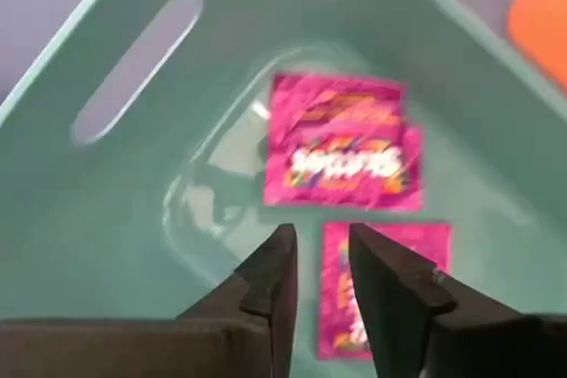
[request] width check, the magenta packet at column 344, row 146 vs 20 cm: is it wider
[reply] No.
